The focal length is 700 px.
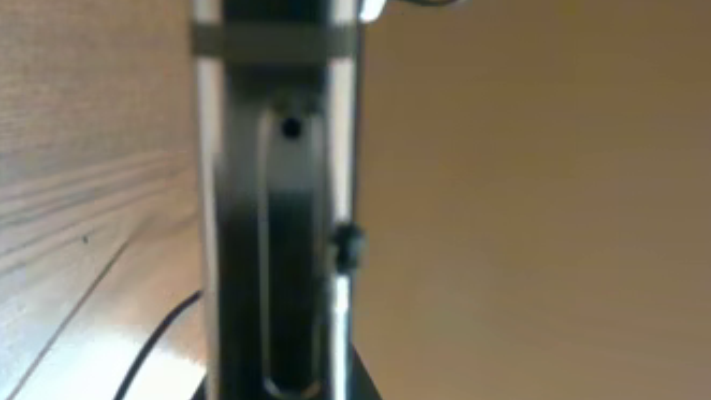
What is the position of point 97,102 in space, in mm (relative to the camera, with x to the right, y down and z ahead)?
(-100, -38, 261)

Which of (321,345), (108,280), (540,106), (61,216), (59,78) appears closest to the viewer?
(321,345)

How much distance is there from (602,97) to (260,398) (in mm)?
891

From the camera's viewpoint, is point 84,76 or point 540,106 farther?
point 540,106

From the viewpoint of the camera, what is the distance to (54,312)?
0.988 feet

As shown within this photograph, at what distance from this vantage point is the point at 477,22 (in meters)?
0.888

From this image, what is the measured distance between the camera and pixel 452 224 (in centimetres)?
92.1

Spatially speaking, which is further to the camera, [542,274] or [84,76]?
[542,274]

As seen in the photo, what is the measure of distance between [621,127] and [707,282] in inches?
8.49

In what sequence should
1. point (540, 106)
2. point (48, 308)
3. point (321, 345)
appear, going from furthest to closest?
point (540, 106)
point (48, 308)
point (321, 345)

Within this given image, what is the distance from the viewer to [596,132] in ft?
2.911

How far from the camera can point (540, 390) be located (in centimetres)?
93.9

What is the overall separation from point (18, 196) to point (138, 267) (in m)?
0.166

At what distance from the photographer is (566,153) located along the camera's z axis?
0.895m

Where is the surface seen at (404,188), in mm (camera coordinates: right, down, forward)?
(63, -17, 924)

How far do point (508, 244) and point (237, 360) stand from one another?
88.1 cm

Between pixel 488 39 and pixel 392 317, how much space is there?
38.2 centimetres

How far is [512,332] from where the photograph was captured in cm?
93.1

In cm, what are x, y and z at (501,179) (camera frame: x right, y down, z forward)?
(18.4, -2.8, 90.7)

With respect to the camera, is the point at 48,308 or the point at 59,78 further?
the point at 48,308

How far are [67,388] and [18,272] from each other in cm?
12.4

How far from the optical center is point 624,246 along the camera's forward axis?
90.2 cm

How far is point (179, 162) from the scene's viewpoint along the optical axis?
388mm
